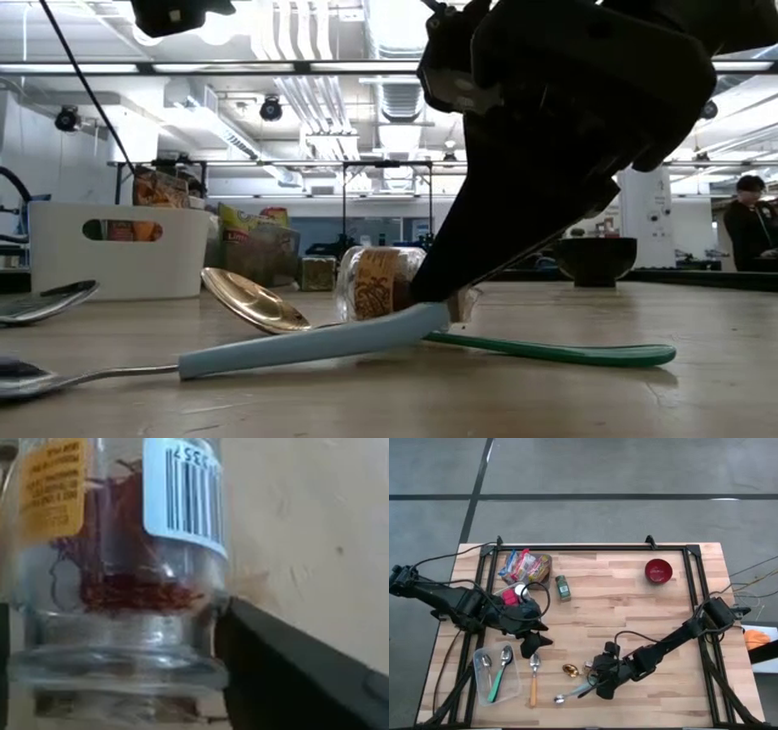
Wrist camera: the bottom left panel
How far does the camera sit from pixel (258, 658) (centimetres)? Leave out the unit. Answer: 9.1
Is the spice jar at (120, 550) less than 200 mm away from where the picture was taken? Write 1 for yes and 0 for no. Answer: 1
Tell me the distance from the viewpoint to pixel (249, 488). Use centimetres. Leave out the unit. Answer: 13.9
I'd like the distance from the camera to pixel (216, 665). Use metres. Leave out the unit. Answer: 0.096
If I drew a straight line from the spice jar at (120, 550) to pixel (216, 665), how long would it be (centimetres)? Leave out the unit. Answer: 2.5
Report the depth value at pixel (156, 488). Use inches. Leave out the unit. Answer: 3.6
